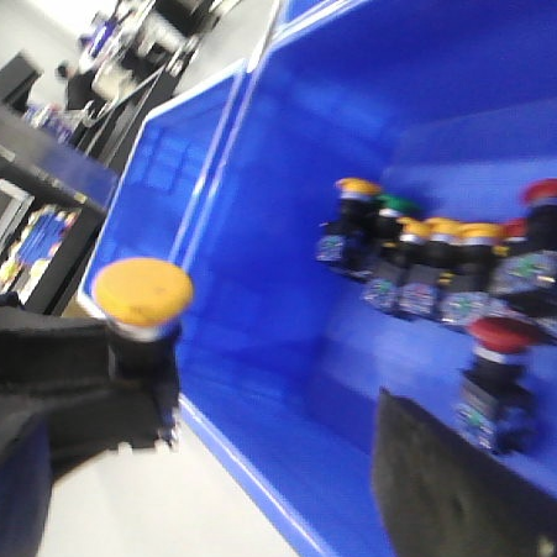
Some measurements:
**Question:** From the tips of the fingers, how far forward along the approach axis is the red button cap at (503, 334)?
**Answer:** About 21.4 centimeters along the axis.

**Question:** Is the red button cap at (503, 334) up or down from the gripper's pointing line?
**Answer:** The gripper should go down.

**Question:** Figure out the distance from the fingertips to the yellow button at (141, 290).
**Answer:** approx 11.6 centimeters

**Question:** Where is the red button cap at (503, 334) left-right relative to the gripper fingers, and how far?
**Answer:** Just about 16.5 centimeters right.

